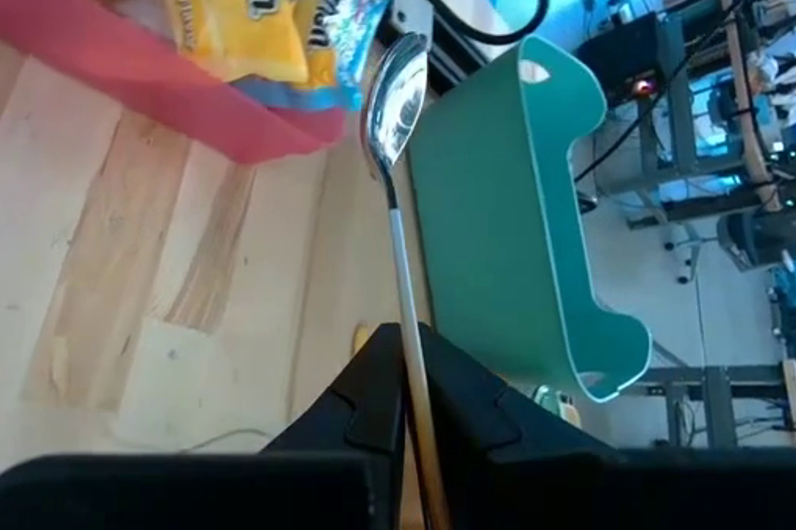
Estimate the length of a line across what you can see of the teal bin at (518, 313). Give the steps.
Real span ≈ 23.5 cm
Edges: (490, 64), (553, 385)
Apparent span = √((553 - 490)² + (385 - 64)²) = 327 px
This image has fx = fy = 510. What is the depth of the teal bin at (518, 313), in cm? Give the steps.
Depth = focal length · real span / apparent span = 510 · 23.5 / 327 = 36.7 cm
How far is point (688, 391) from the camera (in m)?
2.807
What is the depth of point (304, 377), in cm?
32.4
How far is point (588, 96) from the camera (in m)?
0.471
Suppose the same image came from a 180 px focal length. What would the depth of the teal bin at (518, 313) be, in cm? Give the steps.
Depth = focal length · real span / apparent span = 180 · 23.5 / 327 = 12.9 cm
